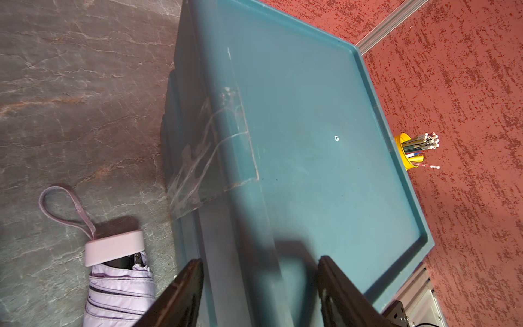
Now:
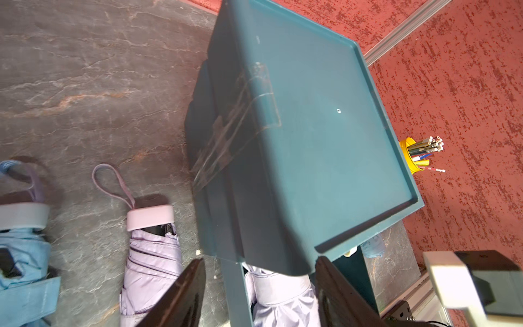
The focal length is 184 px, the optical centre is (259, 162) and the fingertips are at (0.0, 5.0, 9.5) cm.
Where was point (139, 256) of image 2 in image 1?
[100, 297]
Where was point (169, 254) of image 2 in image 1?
[138, 290]
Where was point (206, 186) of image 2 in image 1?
[180, 218]
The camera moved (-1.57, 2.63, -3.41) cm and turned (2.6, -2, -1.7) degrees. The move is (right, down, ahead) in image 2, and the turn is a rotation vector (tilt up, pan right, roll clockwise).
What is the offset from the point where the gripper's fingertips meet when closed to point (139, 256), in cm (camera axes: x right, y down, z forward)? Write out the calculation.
Same point in image 1: (100, 297)
Lens distortion: small
With the camera's turn undone = (100, 297) rotated by (-2.6, 2, 1.7) degrees = (102, 301)
Disparity in y = 301 - 256 = 45 px
Pixels from centre = 301 - 162 = 139 px
Depth = (focal length × move down - pixels from centre × move ahead) / disparity = (184 × 2.63 - 139 × (-3.41)) / 45 = (483.92 - (-473.99)) / 45 = 957.91 / 45 = 21.3 cm
Right of the camera ≈ -13.9 cm
Down from the camera ≈ 10.3 cm
Offset = (right, down, depth) - fingertips = (-13.9, 10.3, 21.3) - (0.0, 5.0, 9.5) = (-13.9, 5.3, 11.8) cm
Is that point where the fingertips would close? no
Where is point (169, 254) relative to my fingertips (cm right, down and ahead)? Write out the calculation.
Same point in image 1: (138, 290)
Lens distortion: small
With the camera's turn undone = (138, 290) rotated by (-2.6, 2, 1.7) degrees = (139, 296)
Disparity in y = 296 - 254 = 42 px
Pixels from centre = 296 - 162 = 134 px
Depth = (focal length × move down - pixels from centre × move ahead) / disparity = (184 × 2.63 - 134 × (-3.41)) / 42 = (483.92 - (-456.94)) / 42 = 940.86 / 42 = 22.4 cm
Right of the camera ≈ -10.9 cm
Down from the camera ≈ 10.5 cm
Offset = (right, down, depth) - fingertips = (-10.9, 10.5, 22.4) - (0.0, 5.0, 9.5) = (-10.9, 5.5, 12.9) cm
Is that point where the fingertips would close? no
